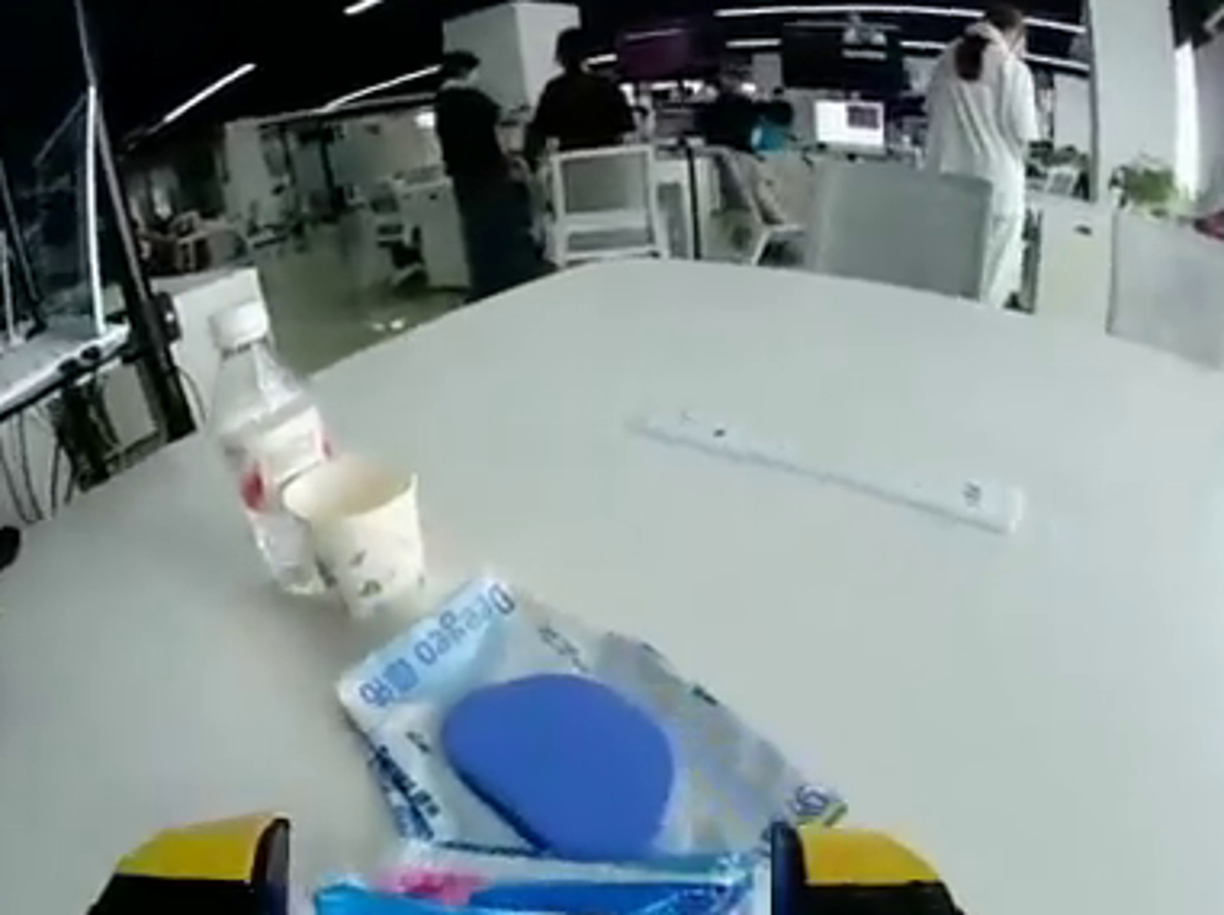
Query: If the white power strip at x=971, y=502 were pushed sideways until it fit snugly against the white paper cup at x=335, y=489, which way would it travel in the photo, left or right?
Result: left
Query: Scanning the photo from the right edge inward, does the white paper cup at x=335, y=489 show up earlier than the white power strip at x=971, y=502?
Result: no
